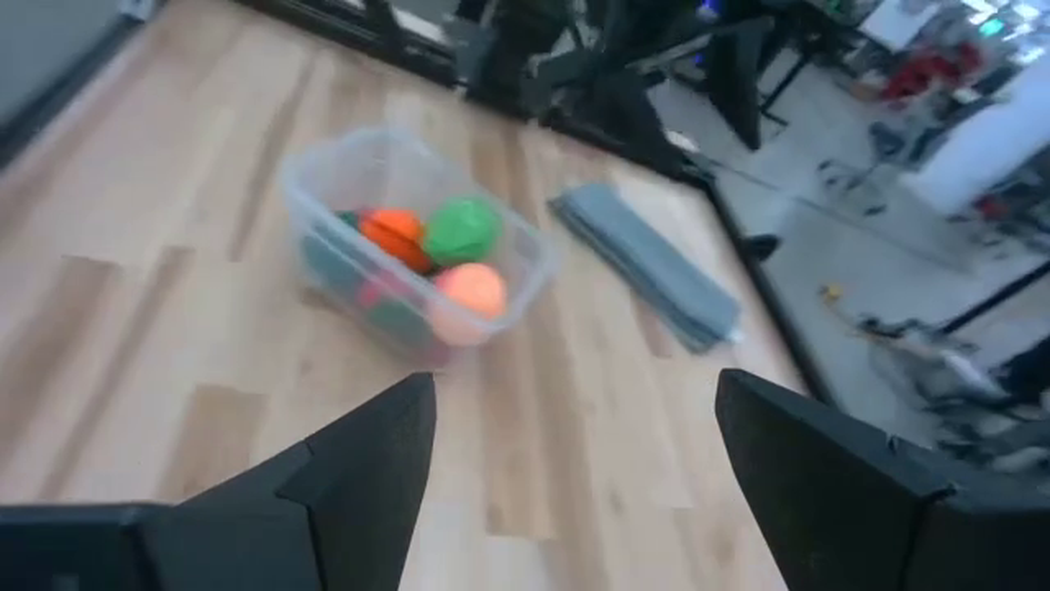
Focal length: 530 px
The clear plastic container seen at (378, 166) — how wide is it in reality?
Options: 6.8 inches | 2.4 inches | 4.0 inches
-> 6.8 inches
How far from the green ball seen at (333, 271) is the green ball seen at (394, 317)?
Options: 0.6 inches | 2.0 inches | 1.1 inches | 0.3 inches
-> 2.0 inches
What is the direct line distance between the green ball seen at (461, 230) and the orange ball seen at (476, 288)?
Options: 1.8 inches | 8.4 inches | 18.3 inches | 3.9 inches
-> 1.8 inches
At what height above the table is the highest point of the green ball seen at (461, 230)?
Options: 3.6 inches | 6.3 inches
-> 3.6 inches
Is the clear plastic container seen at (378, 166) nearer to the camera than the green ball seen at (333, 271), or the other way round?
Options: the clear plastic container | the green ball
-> the green ball
